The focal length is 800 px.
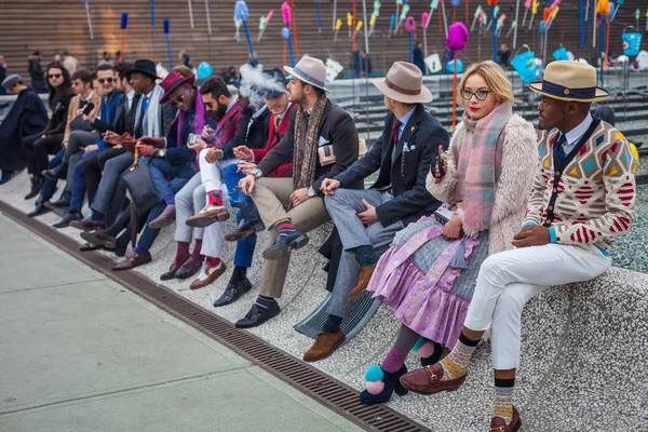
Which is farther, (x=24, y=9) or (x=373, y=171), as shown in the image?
(x=24, y=9)

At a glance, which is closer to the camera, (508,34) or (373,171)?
(373,171)

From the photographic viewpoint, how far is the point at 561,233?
290cm

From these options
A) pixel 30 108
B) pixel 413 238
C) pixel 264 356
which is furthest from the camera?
pixel 30 108

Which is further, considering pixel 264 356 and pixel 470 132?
pixel 264 356

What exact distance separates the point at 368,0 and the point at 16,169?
970 inches

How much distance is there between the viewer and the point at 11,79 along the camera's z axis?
33.3ft

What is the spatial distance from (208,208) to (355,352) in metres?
1.80

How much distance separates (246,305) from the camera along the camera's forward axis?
16.9 ft

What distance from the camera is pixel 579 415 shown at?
9.63 feet

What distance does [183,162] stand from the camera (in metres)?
6.39

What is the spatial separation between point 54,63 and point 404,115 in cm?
639

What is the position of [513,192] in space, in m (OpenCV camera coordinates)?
(0.81, -0.10, 3.38)

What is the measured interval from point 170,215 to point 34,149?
14.3 feet

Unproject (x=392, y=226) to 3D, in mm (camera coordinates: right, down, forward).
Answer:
(351, 52, 4070)

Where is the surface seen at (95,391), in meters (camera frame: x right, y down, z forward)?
(-1.08, 0.83, 3.77)

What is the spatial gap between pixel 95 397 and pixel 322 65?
232 cm

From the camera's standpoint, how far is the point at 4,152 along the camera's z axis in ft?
33.9

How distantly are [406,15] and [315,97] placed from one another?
30376mm

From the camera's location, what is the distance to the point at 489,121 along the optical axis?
3471mm

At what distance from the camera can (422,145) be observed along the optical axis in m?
4.05

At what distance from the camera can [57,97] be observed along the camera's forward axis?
917cm

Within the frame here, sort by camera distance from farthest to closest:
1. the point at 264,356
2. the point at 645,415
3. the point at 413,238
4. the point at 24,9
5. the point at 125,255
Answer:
the point at 24,9 → the point at 125,255 → the point at 264,356 → the point at 413,238 → the point at 645,415
